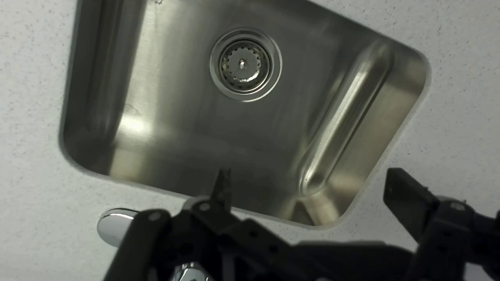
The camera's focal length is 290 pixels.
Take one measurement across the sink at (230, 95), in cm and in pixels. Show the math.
Actual span ≈ 39.0 cm
Opposite edges: (70, 56), (397, 136)
Span in the image = √((397 - 70)² + (136 - 56)²) = 337 px
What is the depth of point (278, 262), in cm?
7.9
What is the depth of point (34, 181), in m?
0.340
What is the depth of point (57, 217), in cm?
36.3
